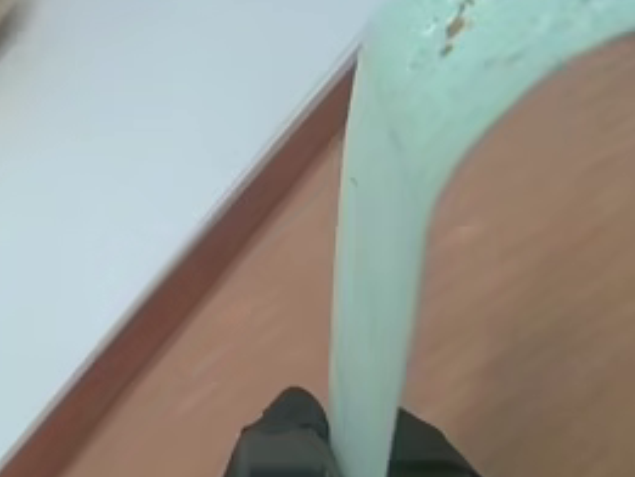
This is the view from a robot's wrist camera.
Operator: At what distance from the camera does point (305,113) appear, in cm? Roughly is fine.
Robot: 35 cm
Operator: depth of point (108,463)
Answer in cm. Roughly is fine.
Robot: 24 cm
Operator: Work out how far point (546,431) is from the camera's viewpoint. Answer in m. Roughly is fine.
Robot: 0.21 m
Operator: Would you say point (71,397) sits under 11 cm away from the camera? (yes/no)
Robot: no
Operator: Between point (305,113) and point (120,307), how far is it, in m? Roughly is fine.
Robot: 0.11 m
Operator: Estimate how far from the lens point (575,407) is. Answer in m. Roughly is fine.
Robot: 0.21 m
